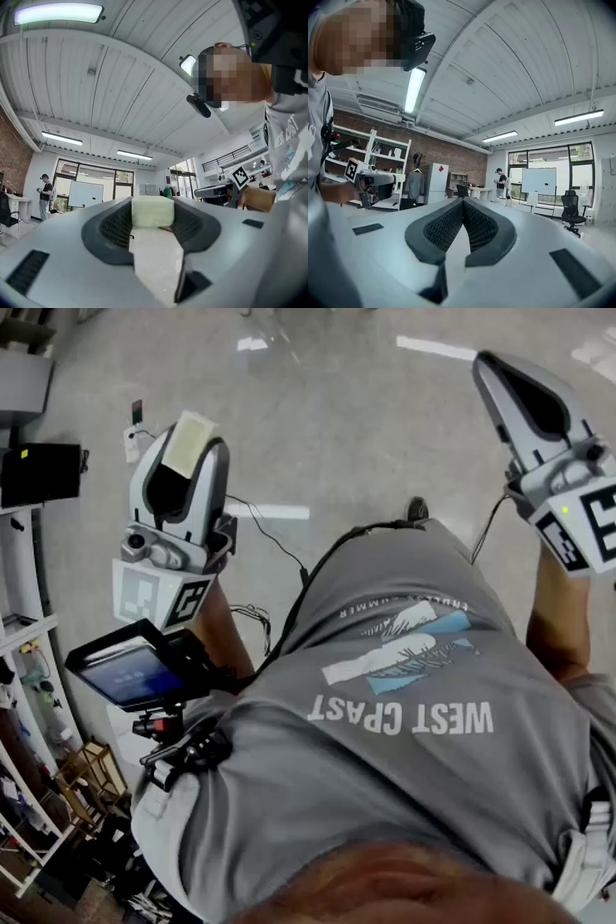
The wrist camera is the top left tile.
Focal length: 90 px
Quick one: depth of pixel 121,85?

124.5 centimetres

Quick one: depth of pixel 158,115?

191.3 centimetres

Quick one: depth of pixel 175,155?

354.3 centimetres

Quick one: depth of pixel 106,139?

216.5 centimetres

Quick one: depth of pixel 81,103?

136.3 centimetres

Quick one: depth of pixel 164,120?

205.7 centimetres

